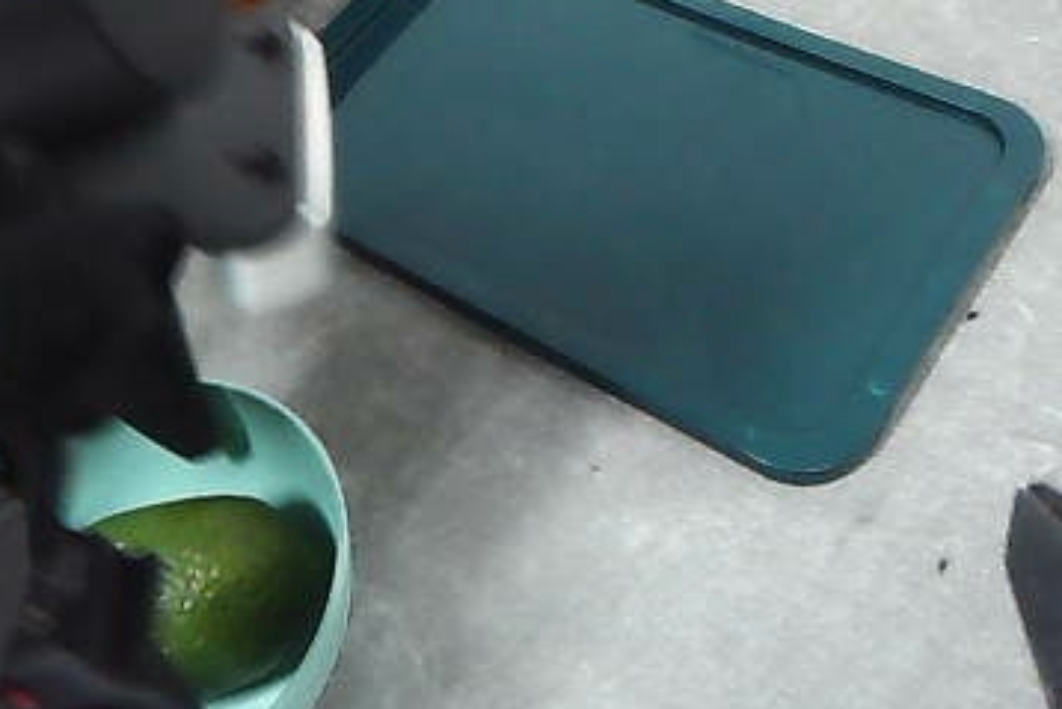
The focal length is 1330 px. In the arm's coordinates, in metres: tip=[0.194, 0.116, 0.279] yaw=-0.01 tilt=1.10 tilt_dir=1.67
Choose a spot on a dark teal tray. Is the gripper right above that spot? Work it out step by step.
Dark teal tray: pixel (686, 179)
Going straight down, the gripper lands: below the picture
Error right in the picture ≈ 0.012 m
Error up in the picture ≈ 0.259 m
Picture right, in the arm's axes = (cos(yaw), sin(yaw)) = (cos(-0.01), sin(-0.01)) = (1.000, -0.010)
Picture up, in the arm's axes = (-sin(yaw), cos(yaw)) = (0.010, 1.000)
Move = error right × picture right + error up × picture up = 0.012 × (1.000, -0.010) + 0.259 × (0.010, 1.000) = (0.015, 0.259) m
Target = tip + move = (0.194, 0.116) + (0.015, 0.259) = (0.209, 0.375) m
Length of the move = √(0.015² + 0.259²) = 0.259 m
Lined up (within 0.02 m)? 0.259 ≥ 0.02, so no
